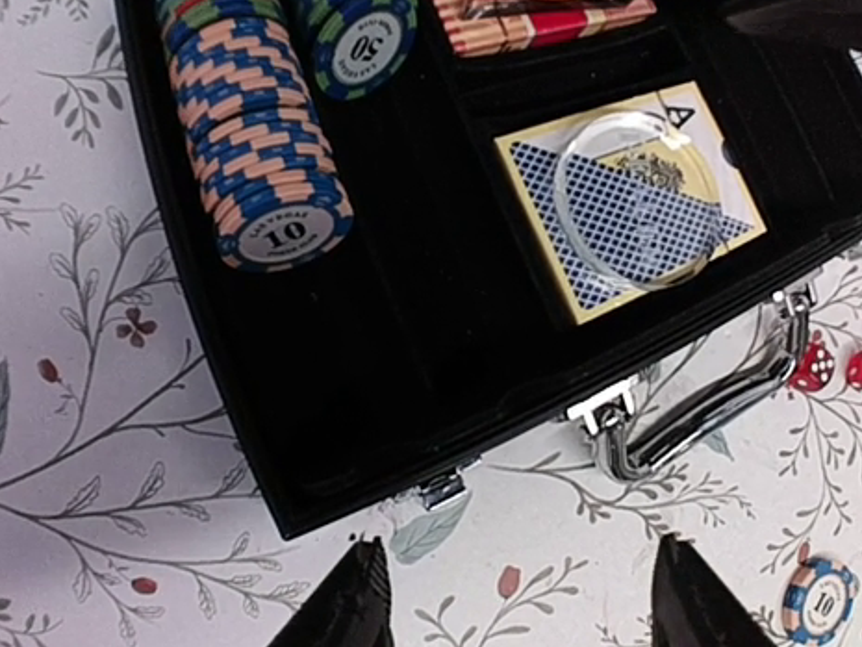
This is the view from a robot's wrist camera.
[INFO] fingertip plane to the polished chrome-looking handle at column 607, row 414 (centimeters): 9
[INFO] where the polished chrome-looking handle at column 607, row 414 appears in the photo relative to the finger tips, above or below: above
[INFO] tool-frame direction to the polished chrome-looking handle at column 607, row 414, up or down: down
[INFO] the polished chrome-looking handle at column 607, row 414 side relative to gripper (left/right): right
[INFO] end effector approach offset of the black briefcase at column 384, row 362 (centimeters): 9
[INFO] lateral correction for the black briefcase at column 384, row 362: left
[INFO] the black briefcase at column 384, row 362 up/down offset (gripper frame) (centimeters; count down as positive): 2
